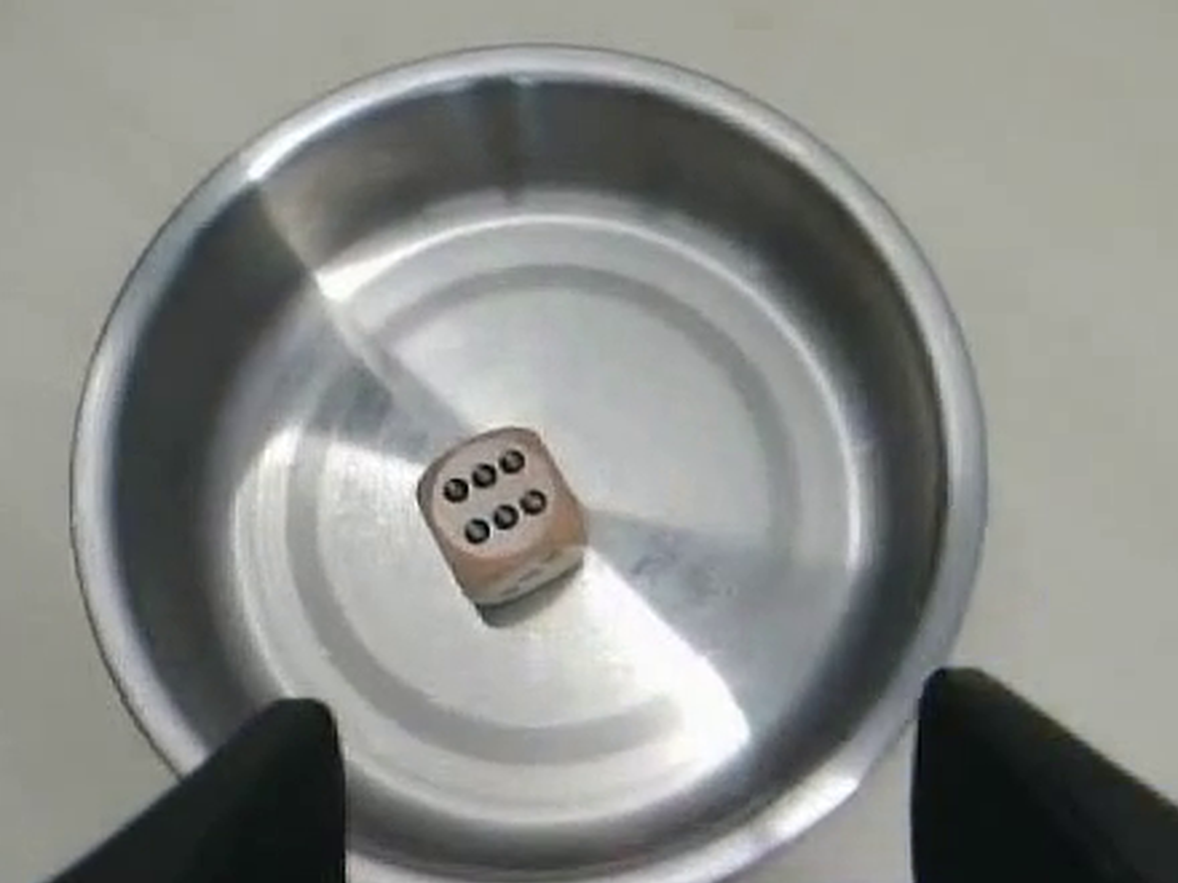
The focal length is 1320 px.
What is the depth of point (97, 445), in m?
0.267
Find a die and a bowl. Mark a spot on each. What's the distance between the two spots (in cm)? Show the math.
Die: pixel (504, 515), depth ≈ 26.2 cm
Bowl: pixel (593, 247), depth ≈ 31.5 cm
Offset across the image ≈ 6.5 cm
Depth offset = 31.5 - 26.2 = 5.3 cm
Total distance = sqrt(offset across the image^2 + depth offset^2) = sqrt(6.5^2 + 5.3^2) = 8.4 cm
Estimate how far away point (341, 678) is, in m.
0.287
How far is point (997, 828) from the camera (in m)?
0.098
